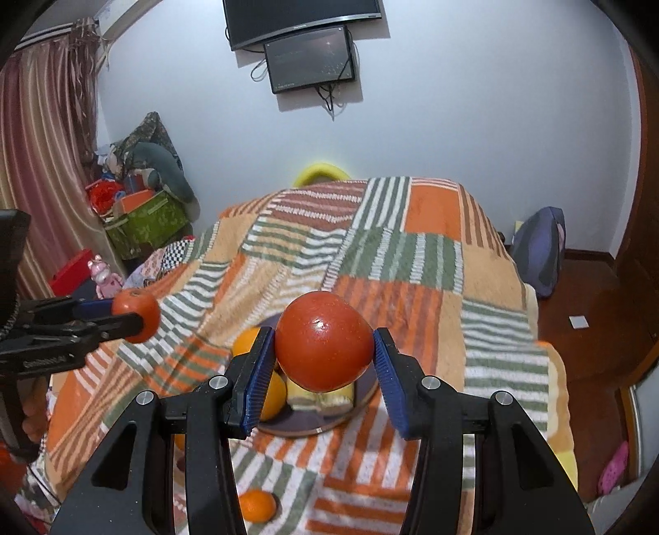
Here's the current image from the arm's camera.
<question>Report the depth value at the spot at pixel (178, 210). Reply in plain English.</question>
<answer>Along the camera's viewing axis, the spot at pixel (178, 210) is 1.463 m out.</answer>
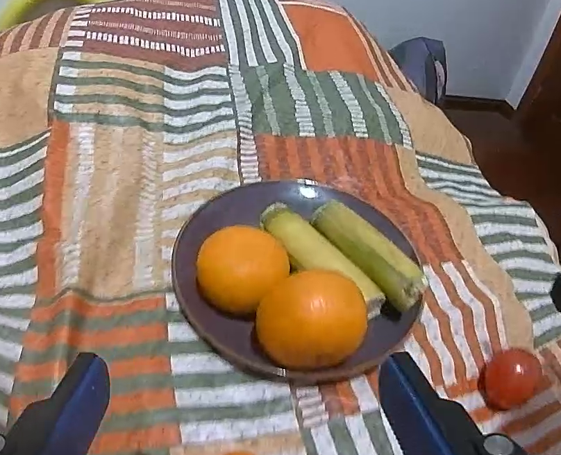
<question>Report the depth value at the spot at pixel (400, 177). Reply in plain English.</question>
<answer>Along the camera's viewing axis, the spot at pixel (400, 177) is 0.463 m out.</answer>
